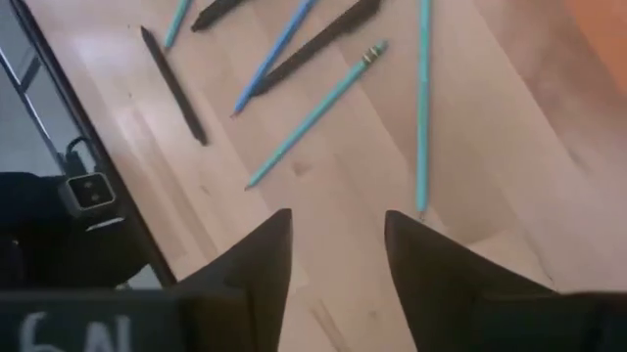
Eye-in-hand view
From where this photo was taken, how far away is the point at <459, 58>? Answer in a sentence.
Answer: In this image, the depth of the point at <459, 58> is roughly 217mm.
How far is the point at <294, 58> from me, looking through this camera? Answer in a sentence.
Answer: Along the camera's viewing axis, the point at <294, 58> is 268mm out.
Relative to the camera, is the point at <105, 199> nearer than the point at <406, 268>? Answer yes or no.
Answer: No.
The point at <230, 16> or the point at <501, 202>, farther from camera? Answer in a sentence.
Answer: Of the point at <230, 16> and the point at <501, 202>, the one with the larger depth is the point at <230, 16>.
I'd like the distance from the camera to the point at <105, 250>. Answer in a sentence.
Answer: The z-distance from the camera to the point at <105, 250> is 401mm.
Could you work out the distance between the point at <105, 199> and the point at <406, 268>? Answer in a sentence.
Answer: Measured in 3D, the distance from the point at <105, 199> to the point at <406, 268> is 418mm.
